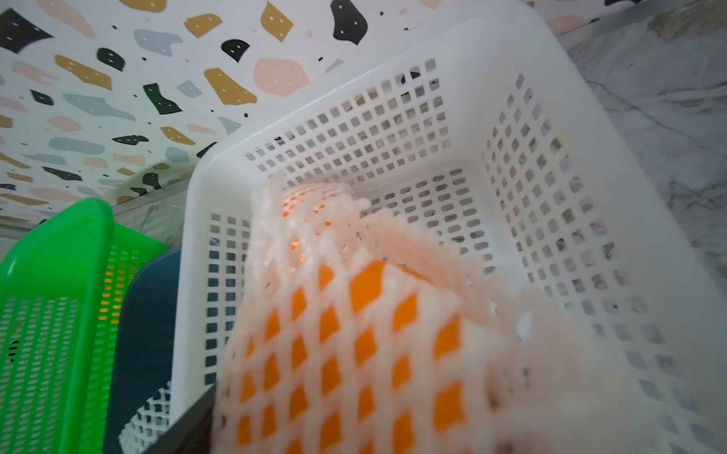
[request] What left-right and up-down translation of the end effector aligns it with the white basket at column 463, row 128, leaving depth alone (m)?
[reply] right by 0.083 m, then up by 0.062 m
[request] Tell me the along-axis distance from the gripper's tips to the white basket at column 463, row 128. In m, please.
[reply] about 0.154 m
